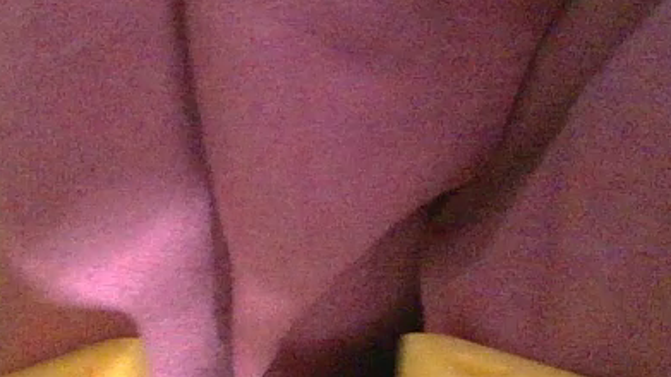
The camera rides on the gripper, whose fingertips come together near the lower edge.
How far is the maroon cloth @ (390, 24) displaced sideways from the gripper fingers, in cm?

1.4 cm to the right

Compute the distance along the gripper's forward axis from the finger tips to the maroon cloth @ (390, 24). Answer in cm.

0.8 cm

